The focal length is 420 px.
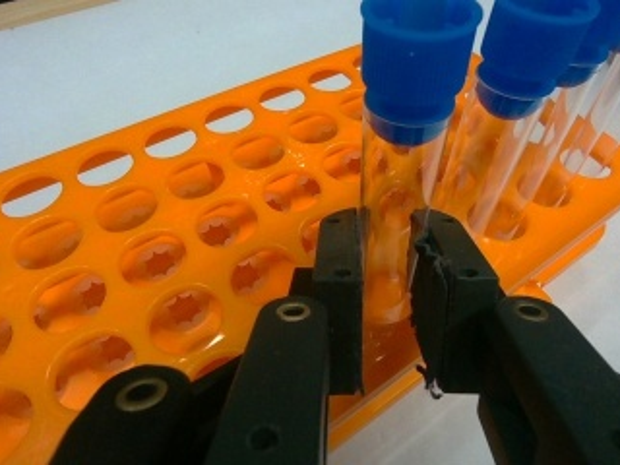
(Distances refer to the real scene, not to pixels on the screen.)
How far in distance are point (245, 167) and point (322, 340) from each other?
0.317 ft

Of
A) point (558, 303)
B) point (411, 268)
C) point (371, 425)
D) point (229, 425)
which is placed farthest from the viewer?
point (558, 303)

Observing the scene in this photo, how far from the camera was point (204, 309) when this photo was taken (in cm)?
11.8

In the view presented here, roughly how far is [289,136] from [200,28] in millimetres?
197

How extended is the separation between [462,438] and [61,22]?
1.174 feet

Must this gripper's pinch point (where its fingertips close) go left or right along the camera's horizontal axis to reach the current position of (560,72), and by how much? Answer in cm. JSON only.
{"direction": "right", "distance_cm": 2.5}

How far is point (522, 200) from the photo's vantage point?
113mm

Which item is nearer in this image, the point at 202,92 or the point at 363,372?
the point at 363,372

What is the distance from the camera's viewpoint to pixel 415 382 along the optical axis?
0.14m

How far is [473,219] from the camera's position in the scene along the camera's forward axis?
0.315 ft

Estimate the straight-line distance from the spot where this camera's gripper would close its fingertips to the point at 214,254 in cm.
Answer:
4.8

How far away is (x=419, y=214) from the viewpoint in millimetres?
76

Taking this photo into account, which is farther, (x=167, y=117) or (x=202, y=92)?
(x=202, y=92)

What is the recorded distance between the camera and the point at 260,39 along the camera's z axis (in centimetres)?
28.8

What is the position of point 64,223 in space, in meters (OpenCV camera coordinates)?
(-0.075, -0.003, 0.136)

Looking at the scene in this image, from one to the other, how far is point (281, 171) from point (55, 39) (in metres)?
0.25

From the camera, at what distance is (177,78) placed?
0.26m

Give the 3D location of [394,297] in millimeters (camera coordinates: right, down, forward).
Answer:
(18, 14, 89)

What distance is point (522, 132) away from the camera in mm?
84

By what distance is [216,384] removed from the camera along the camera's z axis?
0.07 meters

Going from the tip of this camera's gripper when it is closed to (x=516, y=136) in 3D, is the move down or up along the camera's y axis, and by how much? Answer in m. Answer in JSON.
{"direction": "up", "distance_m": 0.028}

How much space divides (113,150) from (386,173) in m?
0.12

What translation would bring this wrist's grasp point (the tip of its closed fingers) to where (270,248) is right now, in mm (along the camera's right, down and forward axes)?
(-31, -3, 11)

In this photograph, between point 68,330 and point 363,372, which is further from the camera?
point 68,330

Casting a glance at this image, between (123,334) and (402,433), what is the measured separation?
0.09 metres

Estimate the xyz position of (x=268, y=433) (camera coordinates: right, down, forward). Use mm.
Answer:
(-5, 24, 51)

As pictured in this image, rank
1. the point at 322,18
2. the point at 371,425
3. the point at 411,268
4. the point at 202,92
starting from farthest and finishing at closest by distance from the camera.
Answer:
1. the point at 322,18
2. the point at 202,92
3. the point at 371,425
4. the point at 411,268
